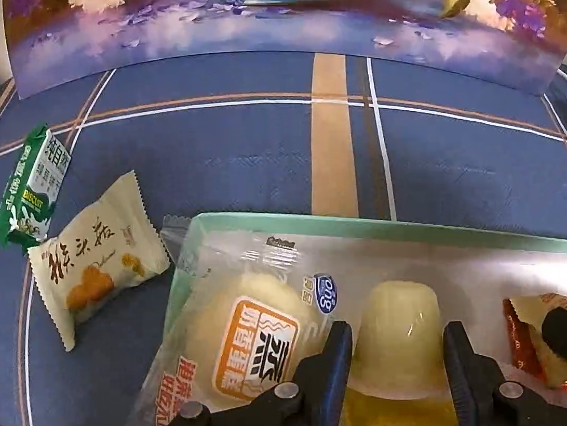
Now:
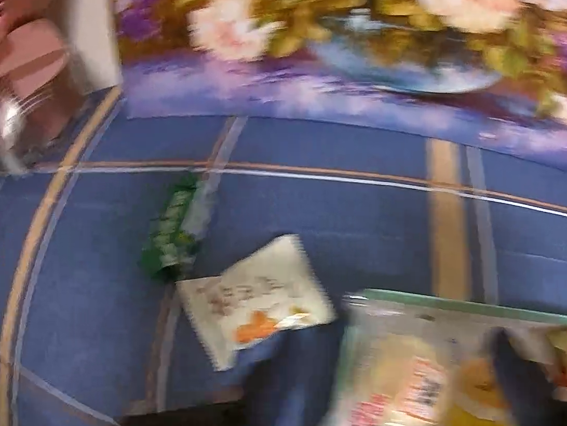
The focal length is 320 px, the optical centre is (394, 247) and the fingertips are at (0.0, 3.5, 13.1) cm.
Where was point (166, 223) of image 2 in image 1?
[14, 181]
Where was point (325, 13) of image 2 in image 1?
out of view
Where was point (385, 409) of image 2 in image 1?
[192, 385]
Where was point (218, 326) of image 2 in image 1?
[57, 294]
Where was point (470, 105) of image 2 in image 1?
[359, 8]
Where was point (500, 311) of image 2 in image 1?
[396, 229]
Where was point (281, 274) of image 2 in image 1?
[117, 218]
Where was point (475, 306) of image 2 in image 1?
[355, 223]
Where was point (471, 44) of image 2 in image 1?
out of view
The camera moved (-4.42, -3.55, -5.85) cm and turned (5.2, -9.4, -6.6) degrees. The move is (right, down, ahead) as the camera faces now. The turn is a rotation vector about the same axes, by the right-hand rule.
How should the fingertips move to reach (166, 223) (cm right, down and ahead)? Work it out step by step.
Match in image 1: (14, 181)
Lens distortion: too large to triangulate
Depth by eye ≈ 16.7 cm
Right of the camera ≈ -14.7 cm
Down from the camera ≈ -1.6 cm
From the fingertips = (right, down, depth) - fingertips = (-14.7, -1.6, 16.7) - (0.0, 3.5, 13.1) = (-14.7, -5.1, 3.6) cm
Between the fingers? no
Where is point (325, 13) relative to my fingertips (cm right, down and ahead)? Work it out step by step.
Match in image 1: out of view, so can't triangulate
Depth by eye ≈ 19.9 cm
Right of the camera ≈ -5.5 cm
Down from the camera ≈ -18.6 cm
From the fingertips = (right, down, depth) - fingertips = (-5.5, -18.6, 19.9) - (0.0, 3.5, 13.1) = (-5.5, -22.1, 6.8) cm
Between the fingers? no
